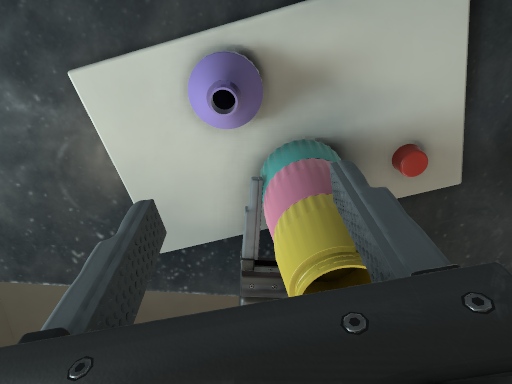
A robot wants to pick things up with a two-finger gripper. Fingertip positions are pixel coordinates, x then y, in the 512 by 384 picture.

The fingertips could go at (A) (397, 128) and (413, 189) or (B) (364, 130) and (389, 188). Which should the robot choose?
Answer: A

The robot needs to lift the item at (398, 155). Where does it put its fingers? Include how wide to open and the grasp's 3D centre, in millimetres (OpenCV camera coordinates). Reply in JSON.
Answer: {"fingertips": [[388, 177], [428, 139]], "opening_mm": 49, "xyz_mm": [146, -31, 314]}

